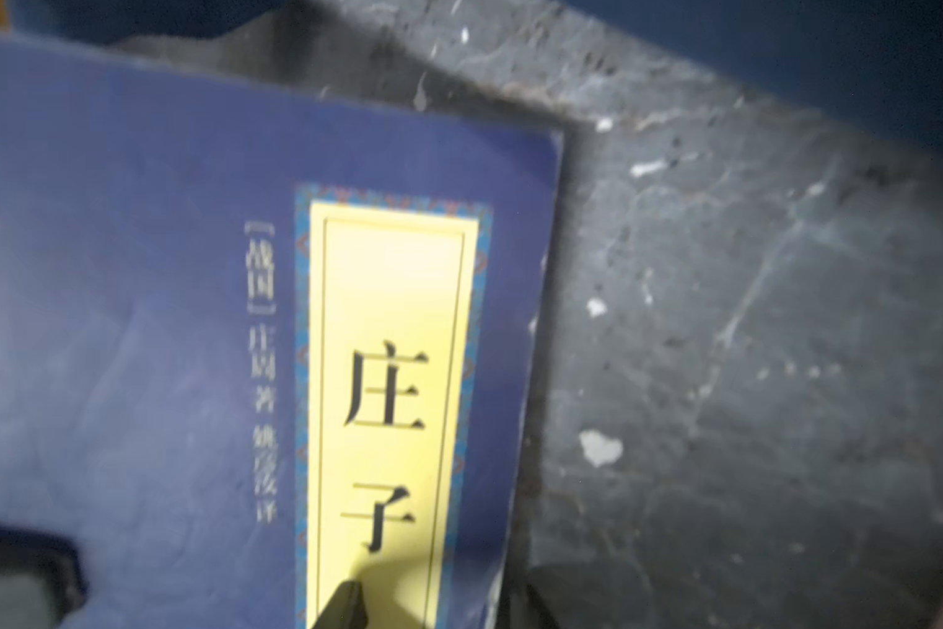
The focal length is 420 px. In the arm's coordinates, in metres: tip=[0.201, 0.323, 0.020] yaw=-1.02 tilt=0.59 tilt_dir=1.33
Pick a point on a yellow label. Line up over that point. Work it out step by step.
Yellow label: at (383, 391)
Where the gripper would land: (434, 602)
Error right in the picture ≈ -0.004 m
Error up in the picture ≈ 0.047 m
Picture right, in the arm's axes = (cos(yaw), sin(yaw)) = (cos(-1.02), sin(-1.02)) = (0.523, -0.852)
Picture up, in the arm's axes = (-sin(yaw), cos(yaw)) = (0.852, 0.523)
Move = error right × picture right + error up × picture up = -0.004 × (0.523, -0.852) + 0.047 × (0.852, 0.523) = (0.038, 0.028) m
New position = tip + move = (0.201, 0.323) + (0.038, 0.028) = (0.239, 0.351) m
Distance to move = √(0.038² + 0.028²) = 0.047 m
Already lined up (within 0.02 m)? 0.047 ≥ 0.02, so no
